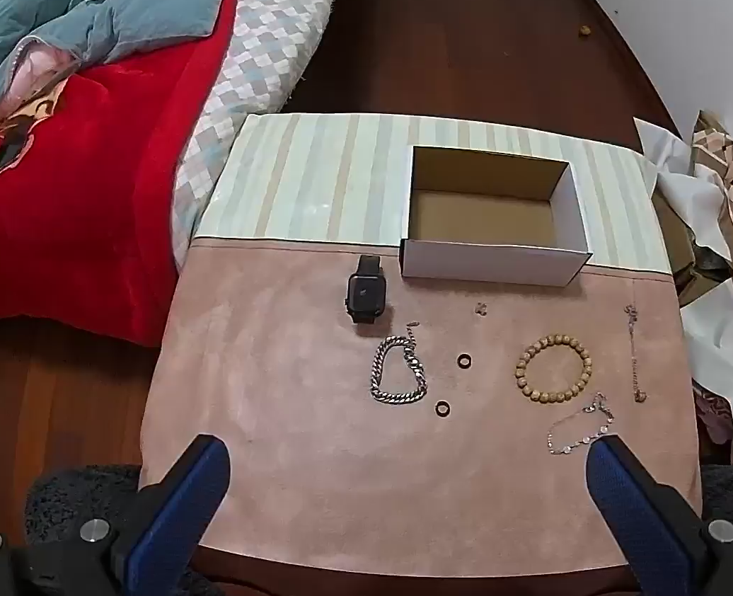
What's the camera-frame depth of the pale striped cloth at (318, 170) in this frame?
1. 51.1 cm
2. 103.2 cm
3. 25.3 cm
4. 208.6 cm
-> 1. 51.1 cm
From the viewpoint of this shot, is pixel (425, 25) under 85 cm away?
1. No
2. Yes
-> 1. No
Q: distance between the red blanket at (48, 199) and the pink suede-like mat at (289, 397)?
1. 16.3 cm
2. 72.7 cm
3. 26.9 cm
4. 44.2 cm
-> 4. 44.2 cm
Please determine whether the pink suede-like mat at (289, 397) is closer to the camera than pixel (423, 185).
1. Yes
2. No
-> 1. Yes
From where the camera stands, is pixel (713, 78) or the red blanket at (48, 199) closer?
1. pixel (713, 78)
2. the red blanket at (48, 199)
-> 2. the red blanket at (48, 199)
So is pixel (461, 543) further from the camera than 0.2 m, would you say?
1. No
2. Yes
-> 2. Yes
